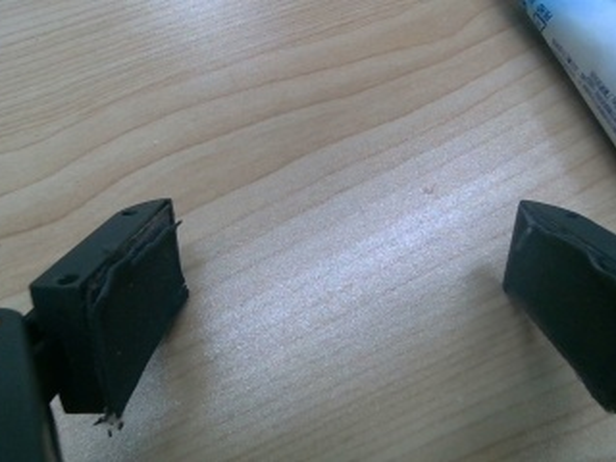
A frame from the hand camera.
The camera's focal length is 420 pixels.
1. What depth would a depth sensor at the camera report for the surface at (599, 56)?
around 11.3 cm
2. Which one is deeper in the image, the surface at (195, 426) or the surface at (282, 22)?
the surface at (282, 22)
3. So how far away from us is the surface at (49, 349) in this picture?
around 6.5 cm
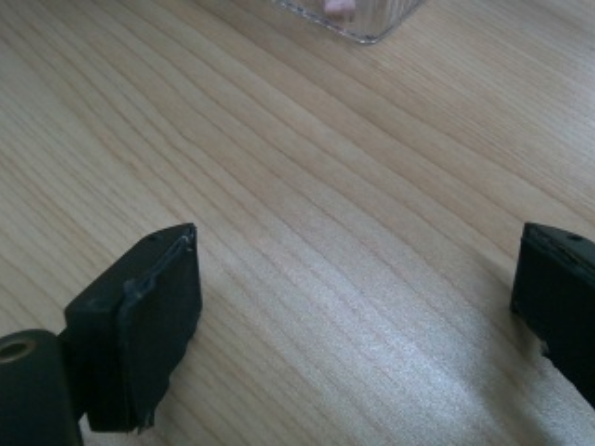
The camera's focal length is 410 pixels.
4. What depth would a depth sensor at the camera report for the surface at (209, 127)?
around 13.4 cm
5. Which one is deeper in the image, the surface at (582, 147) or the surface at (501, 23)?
the surface at (501, 23)
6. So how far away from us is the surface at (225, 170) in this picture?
around 12.5 cm
